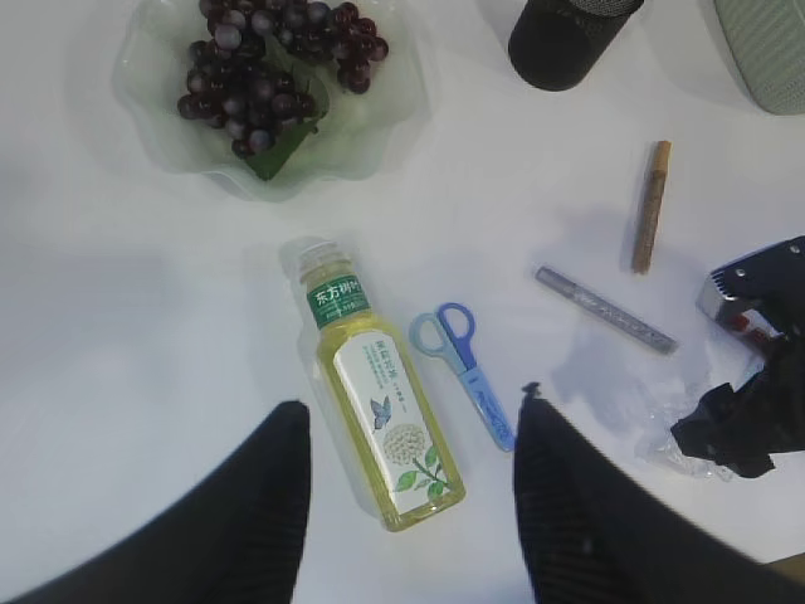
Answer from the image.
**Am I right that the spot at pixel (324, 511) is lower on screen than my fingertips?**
yes

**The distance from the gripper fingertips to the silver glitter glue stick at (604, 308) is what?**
42.5 cm

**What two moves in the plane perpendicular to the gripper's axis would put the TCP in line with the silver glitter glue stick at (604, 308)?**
16.1 cm to the right, 13.3 cm down

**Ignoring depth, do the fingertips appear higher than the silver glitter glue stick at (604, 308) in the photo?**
no

